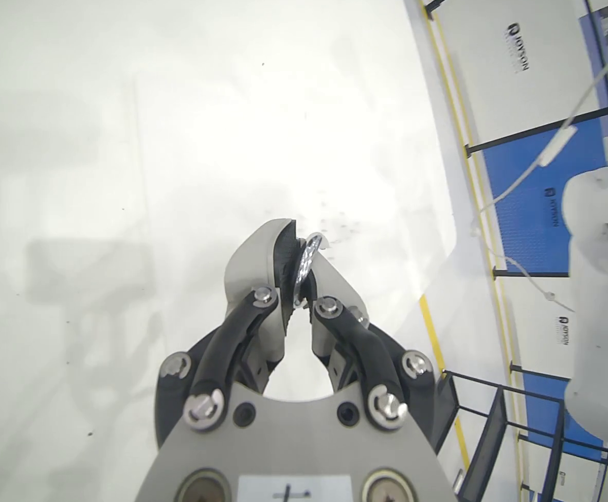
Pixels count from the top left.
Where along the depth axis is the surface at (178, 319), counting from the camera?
0.17m
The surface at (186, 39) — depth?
0.17m
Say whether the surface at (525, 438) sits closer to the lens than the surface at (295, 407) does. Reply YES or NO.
NO
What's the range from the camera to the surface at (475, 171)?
2.37m
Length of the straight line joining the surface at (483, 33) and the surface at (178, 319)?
2.94m
